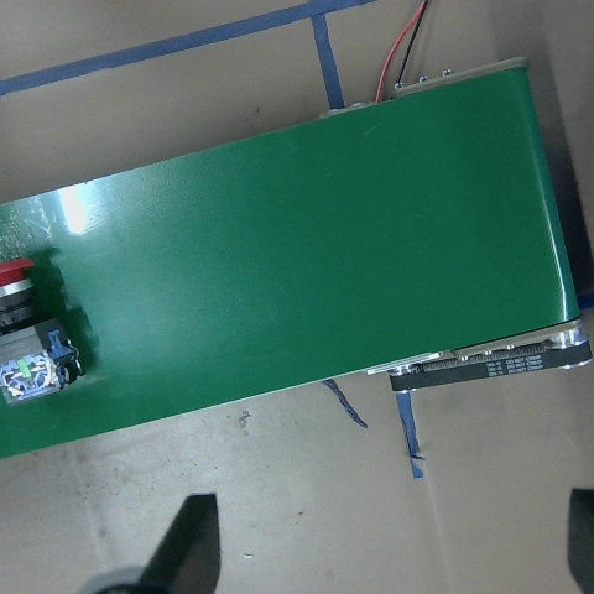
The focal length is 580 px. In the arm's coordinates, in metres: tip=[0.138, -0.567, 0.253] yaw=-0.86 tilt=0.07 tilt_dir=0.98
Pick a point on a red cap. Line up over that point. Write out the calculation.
Red cap: at (5, 272)
Where the gripper would land: (372, 362)
Offset right in the picture ~ -0.212 m
Offset up in the picture ~ 0.071 m
Picture right, in the arm's axes = (cos(yaw), sin(yaw)) = (cos(-0.86), sin(-0.86)) = (0.652, -0.758)
Picture up, in the arm's axes = (-sin(yaw), cos(yaw)) = (0.758, 0.652)
Move = offset right * picture right + offset up * picture up = -0.212 * (0.652, -0.758) + 0.071 * (0.758, 0.652) = (-0.084, 0.207) m
Target = tip + move = (0.138, -0.567) + (-0.084, 0.207) = (0.054, -0.360) m
Length of the move = sqrt((-0.084)**2 + 0.207**2) = 0.223 m
Lined up before moving (within 0.02 m)? 0.223 >= 0.02, so no
